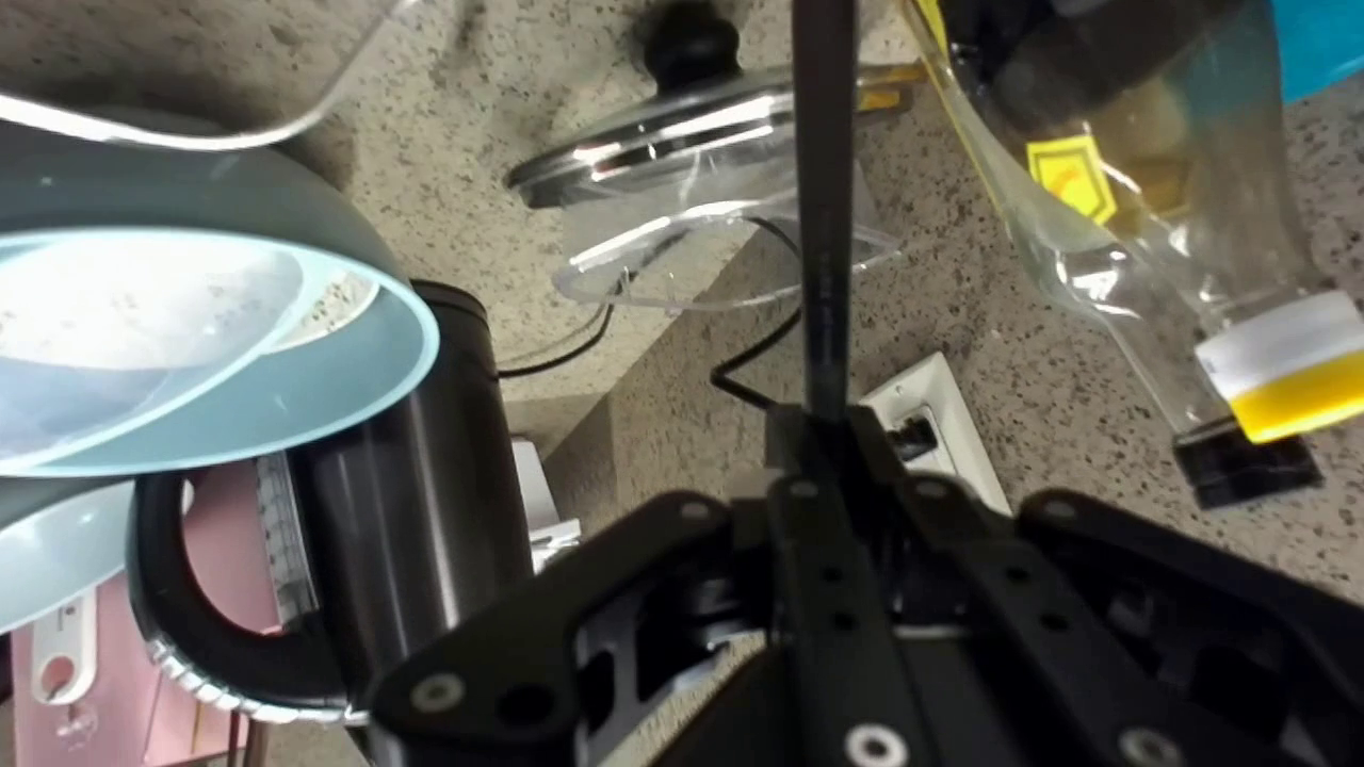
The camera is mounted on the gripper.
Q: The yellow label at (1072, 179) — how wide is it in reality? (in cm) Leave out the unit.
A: 1.6
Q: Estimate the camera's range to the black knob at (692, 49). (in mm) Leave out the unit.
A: 327
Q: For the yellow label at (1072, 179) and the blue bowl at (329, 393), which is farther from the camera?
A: blue bowl
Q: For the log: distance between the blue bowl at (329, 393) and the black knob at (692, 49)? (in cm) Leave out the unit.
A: 25.0
